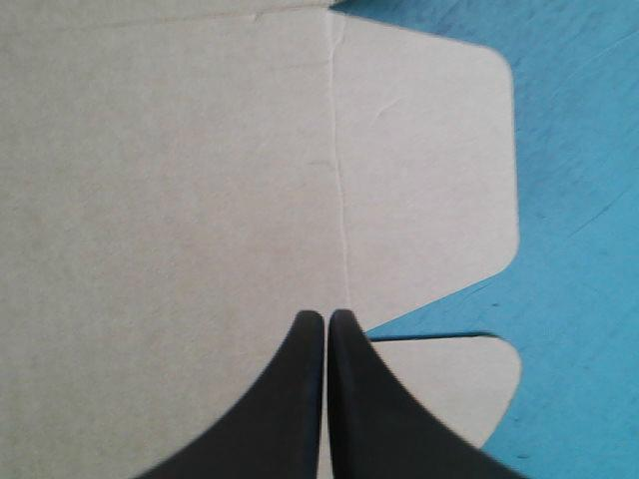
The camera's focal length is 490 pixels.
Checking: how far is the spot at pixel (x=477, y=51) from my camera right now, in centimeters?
Somewhere near 27.1 cm.
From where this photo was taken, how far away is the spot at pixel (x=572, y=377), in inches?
Approximately 11.4 in.
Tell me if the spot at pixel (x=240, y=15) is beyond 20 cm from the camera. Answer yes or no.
Yes
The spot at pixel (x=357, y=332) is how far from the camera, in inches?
It's 4.1 in away.
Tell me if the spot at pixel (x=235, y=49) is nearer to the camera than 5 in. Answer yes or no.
No
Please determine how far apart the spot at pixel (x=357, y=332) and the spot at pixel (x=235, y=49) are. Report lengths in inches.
Around 8.1 in.
